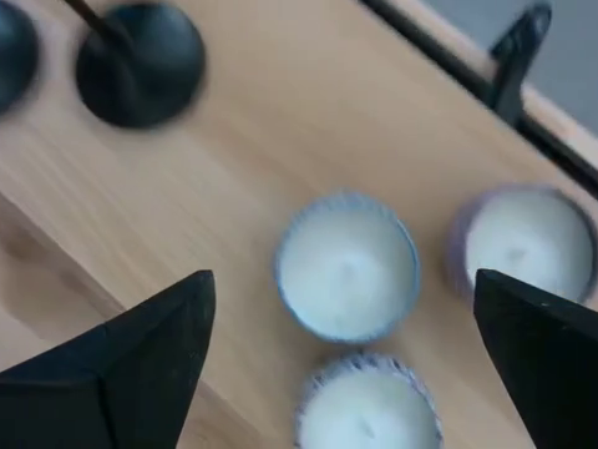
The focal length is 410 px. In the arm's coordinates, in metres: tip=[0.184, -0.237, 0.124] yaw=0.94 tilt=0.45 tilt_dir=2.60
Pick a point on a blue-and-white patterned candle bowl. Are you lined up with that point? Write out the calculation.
Blue-and-white patterned candle bowl: pixel (346, 268)
Going straight down, the gripper lands at: (346, 279)
Offset right in the picture ≈ 0.000 m
Offset up in the picture ≈ 0.005 m
Picture right, in the arm's axes = (cos(yaw), sin(yaw)) = (cos(0.94), sin(0.94)) = (0.590, 0.808)
Picture up, in the arm's axes = (-sin(yaw), cos(yaw)) = (-0.808, 0.590)
Move = offset right · picture right + offset up · picture up = 0.000 · (0.590, 0.808) + 0.005 · (-0.808, 0.590) = (-0.004, 0.003) m
New position = tip + move = (0.184, -0.237) + (-0.004, 0.003) = (0.180, -0.234) m
Length of the move = √((-0.004)² + 0.003²) = 0.005 m
Lined up (within 0.02 m)? 0.005 < 0.02, so yes
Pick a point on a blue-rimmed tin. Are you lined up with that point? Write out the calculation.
Blue-rimmed tin: pixel (355, 201)
Going straight down, the gripper lands at: (346, 279)
Offset right in the picture ≈ 0.004 m
Offset up in the picture ≈ 0.033 m
Picture right, in the arm's axes = (cos(yaw), sin(yaw)) = (cos(0.94), sin(0.94)) = (0.590, 0.808)
Picture up, in the arm's axes = (-sin(yaw), cos(yaw)) = (-0.808, 0.590)
Move = offset right · picture right + offset up · picture up = 0.004 · (0.590, 0.808) + 0.033 · (-0.808, 0.590) = (-0.024, 0.023) m
New position = tip + move = (0.184, -0.237) + (-0.024, 0.023) = (0.160, -0.214) m
Length of the move = √((-0.024)² + 0.023²) = 0.033 m
Lined up (within 0.02 m)? 0.033 ≥ 0.02, so no
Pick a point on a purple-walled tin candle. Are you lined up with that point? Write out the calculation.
Purple-walled tin candle: pixel (523, 235)
Going straight down, the gripper lands at: (346, 279)
Offset right in the picture ≈ 0.076 m
Offset up in the picture ≈ 0.020 m
Picture right, in the arm's axes = (cos(yaw), sin(yaw)) = (cos(0.94), sin(0.94)) = (0.590, 0.808)
Picture up, in the arm's axes = (-sin(yaw), cos(yaw)) = (-0.808, 0.590)
Move = offset right · picture right + offset up · picture up = 0.076 · (0.590, 0.808) + 0.020 · (-0.808, 0.590) = (0.029, 0.073) m
New position = tip + move = (0.184, -0.237) + (0.029, 0.073) = (0.213, -0.164) m
Length of the move = √(0.029² + 0.073²) = 0.079 m
Lined up (within 0.02 m)? 0.079 ≥ 0.02, so no
